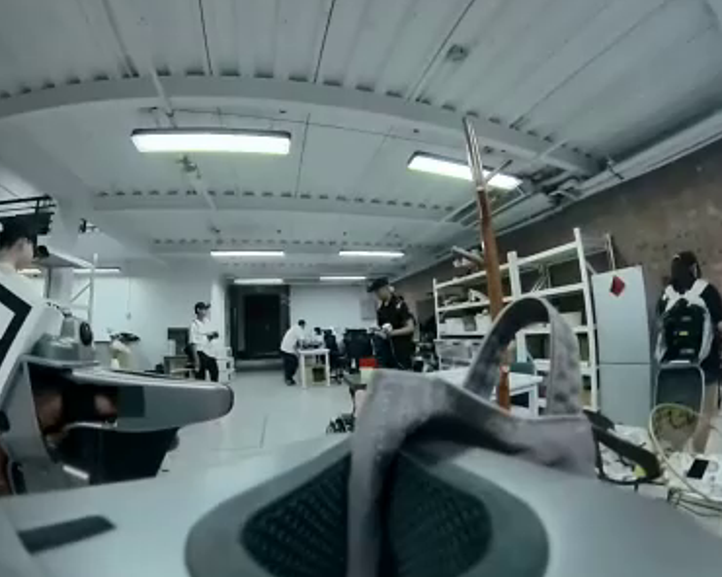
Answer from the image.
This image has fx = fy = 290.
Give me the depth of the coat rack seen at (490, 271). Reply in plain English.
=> 2.0 feet, roughly.
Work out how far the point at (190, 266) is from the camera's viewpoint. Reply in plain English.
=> 16.2 feet.
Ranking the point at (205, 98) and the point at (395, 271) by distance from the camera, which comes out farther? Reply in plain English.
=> The point at (395, 271).
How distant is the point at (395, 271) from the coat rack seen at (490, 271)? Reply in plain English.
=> Looks like 15.9 feet.
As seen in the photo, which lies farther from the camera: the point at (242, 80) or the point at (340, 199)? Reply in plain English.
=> That would be the point at (340, 199).
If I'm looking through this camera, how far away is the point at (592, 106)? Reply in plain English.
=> Its depth is about 5.9 feet.
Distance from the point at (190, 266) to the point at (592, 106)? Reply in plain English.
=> 19.7 feet
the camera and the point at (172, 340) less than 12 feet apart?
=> No.
